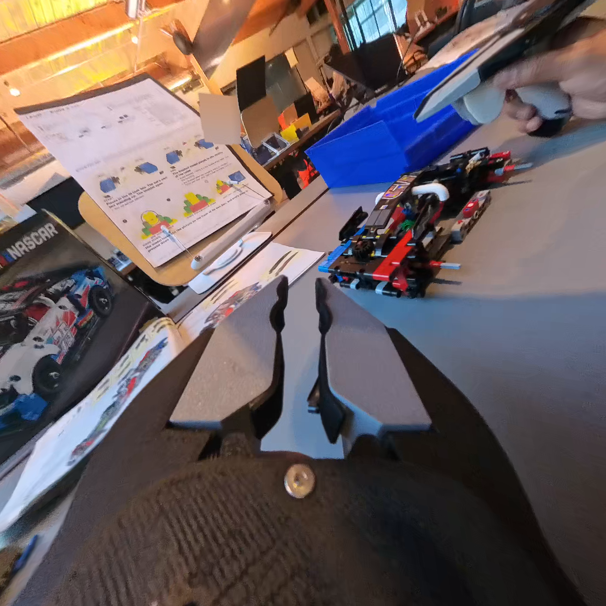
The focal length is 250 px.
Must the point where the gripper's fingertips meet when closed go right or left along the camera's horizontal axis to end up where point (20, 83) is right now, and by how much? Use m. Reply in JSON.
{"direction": "left", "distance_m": 4.437}

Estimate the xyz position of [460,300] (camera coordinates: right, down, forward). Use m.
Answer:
(0.126, -0.002, 0.204)

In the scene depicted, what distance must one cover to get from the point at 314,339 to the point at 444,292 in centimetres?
12.6

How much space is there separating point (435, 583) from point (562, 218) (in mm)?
284

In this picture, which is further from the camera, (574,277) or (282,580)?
(574,277)

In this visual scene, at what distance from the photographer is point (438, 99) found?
0.280m

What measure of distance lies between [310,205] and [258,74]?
5.360 feet

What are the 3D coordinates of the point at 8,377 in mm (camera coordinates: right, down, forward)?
(-477, 120, 412)

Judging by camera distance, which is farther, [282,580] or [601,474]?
[601,474]

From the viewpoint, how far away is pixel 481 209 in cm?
26.3

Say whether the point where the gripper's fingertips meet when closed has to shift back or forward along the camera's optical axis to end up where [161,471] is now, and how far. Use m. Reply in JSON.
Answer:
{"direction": "back", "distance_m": 0.098}

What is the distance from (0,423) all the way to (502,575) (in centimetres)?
66.5

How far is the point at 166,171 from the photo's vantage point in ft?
1.646

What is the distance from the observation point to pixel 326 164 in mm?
578

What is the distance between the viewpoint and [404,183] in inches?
9.78

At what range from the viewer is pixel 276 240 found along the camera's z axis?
22.12 inches

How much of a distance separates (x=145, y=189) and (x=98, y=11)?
5.987 meters

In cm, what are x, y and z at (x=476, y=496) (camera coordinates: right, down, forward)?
(3.5, 3.9, 5.1)

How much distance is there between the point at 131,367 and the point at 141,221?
26.1 centimetres

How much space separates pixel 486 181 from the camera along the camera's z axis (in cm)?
29.2

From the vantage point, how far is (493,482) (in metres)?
0.053

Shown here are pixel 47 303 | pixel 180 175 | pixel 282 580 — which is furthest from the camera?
pixel 180 175

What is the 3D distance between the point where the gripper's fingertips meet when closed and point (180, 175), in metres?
0.495

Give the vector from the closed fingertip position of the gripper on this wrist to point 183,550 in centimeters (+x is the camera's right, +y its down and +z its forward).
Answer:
(-1.9, 5.5, -11.1)

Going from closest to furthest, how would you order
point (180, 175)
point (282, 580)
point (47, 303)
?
point (282, 580) → point (47, 303) → point (180, 175)

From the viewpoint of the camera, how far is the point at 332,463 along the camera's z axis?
0.172 feet

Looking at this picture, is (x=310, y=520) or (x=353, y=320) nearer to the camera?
(x=310, y=520)
